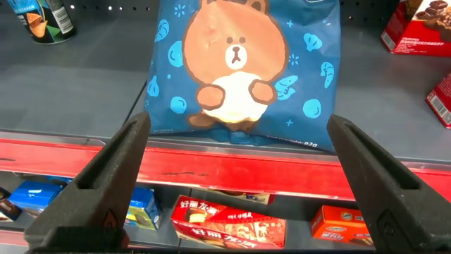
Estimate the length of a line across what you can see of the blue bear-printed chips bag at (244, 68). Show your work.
Real size ≈ 16.3 cm
Opposite edges: (152, 61), (336, 75)
Size in the image = √((336 − 152)² + (75 − 61)²) = 185 px
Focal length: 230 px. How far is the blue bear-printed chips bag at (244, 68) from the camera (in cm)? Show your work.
Distance from the camera = focal length × real size / size in the image = 230 × 16.3 / 185 = 20.3 cm
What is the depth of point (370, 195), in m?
0.085
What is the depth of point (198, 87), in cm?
19.2
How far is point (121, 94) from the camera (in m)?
0.293
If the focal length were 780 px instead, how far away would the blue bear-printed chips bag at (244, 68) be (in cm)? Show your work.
Distance from the camera = focal length × real size / size in the image = 780 × 16.3 / 185 = 68.7 cm
